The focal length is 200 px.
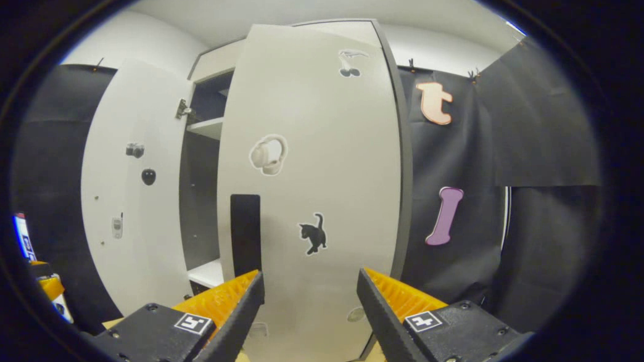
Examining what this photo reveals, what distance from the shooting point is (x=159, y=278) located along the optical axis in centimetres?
27.8

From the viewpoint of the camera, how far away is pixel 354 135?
0.27 metres

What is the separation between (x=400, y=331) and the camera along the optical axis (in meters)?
0.06

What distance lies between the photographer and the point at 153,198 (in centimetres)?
30.4

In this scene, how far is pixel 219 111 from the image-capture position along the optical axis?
509mm

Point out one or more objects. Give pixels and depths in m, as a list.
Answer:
- handle (245, 234): 0.251 m

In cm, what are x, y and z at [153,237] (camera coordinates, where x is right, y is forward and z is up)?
(-36.2, 29.1, -13.0)

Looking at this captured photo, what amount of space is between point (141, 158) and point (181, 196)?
155 mm

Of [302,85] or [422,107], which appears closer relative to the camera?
[302,85]

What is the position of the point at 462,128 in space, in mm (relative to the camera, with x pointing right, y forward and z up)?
(628, 684, 276)

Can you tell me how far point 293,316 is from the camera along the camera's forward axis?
253mm

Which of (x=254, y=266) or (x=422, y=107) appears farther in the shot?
(x=422, y=107)

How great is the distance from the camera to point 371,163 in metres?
0.27

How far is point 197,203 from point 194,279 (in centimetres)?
23.2

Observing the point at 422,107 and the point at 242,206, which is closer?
the point at 242,206

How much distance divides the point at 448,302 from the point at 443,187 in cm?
63.7

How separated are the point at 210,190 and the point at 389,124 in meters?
0.49

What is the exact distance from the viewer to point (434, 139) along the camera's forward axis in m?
0.72
